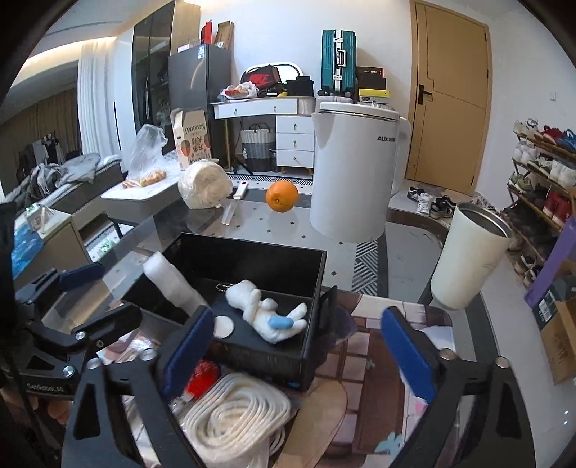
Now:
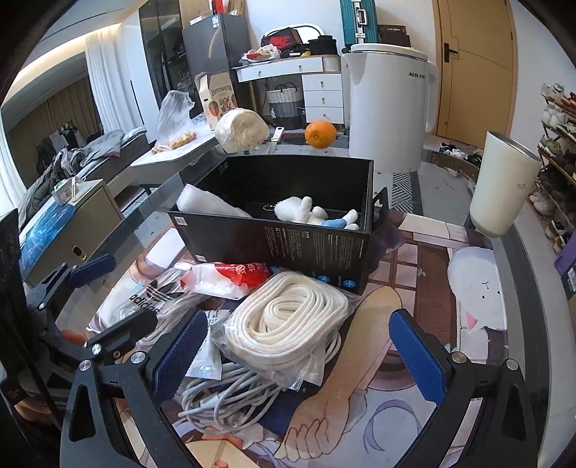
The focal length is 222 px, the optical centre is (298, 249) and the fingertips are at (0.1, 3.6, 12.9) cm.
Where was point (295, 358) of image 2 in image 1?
[239, 459]
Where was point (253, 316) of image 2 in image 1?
[202, 421]
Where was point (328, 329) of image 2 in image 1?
[269, 434]
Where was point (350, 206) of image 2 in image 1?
[302, 294]
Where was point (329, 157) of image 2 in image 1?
[283, 246]
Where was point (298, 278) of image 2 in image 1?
[243, 382]
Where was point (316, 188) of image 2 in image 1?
[270, 273]
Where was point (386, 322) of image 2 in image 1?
[329, 418]
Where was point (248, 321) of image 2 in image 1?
[197, 426]
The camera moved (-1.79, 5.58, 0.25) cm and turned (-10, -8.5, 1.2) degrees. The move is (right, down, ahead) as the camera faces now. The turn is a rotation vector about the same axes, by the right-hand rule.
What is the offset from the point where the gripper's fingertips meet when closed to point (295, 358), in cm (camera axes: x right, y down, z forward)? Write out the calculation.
Same point in image 1: (239, 459)
Lens distortion: too large to triangulate
Depth by eye ≈ 11.1 cm
Right of the camera ≈ -0.2 cm
Down from the camera ≈ 6.0 cm
From the fingertips = (right, down, depth) − fingertips = (-0.2, 6.0, 11.1) − (0.1, 3.6, 12.9) = (-0.3, 2.4, -1.8) cm
Would the fingertips close on that exact spot? maybe
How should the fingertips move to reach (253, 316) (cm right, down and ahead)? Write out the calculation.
Same point in image 1: (202, 421)
Lens distortion: too large to triangulate
Depth by eye ≈ 12.5 cm
Right of the camera ≈ -2.6 cm
Down from the camera ≈ 4.0 cm
From the fingertips = (right, down, depth) − fingertips = (-2.6, 4.0, 12.5) − (0.1, 3.6, 12.9) = (-2.7, 0.4, -0.4) cm
Would the fingertips close on that exact spot? maybe
